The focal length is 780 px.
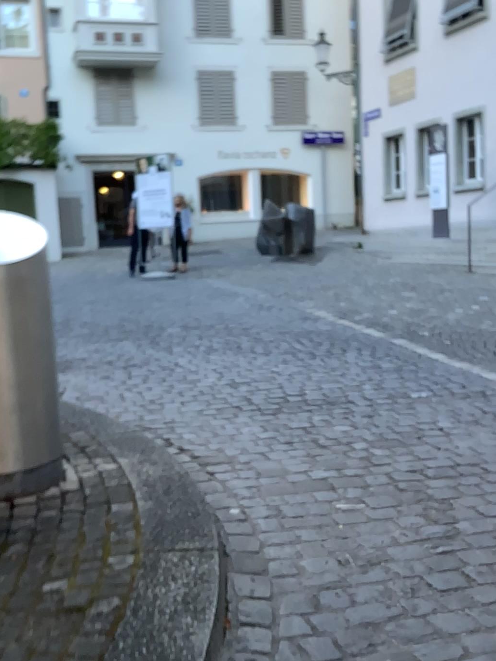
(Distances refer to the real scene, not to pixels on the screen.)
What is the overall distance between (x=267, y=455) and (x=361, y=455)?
0.48 meters

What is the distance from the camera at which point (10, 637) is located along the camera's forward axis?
2.23m

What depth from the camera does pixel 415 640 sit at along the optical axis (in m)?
2.34

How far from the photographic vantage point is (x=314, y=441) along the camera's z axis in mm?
4266

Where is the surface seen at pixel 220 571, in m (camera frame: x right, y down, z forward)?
(-0.09, 0.80, 2.61)

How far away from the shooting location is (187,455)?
3.97 metres

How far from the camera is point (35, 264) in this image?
323 centimetres

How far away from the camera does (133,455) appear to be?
12.7ft

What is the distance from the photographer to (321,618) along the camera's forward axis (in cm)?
244

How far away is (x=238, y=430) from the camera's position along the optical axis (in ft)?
14.7

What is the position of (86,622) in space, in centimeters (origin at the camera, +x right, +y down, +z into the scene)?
(-46, 84, 226)

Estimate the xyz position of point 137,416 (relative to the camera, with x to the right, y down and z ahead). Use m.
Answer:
(-0.67, 0.52, 4.70)

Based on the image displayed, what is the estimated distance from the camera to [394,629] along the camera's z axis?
7.86ft
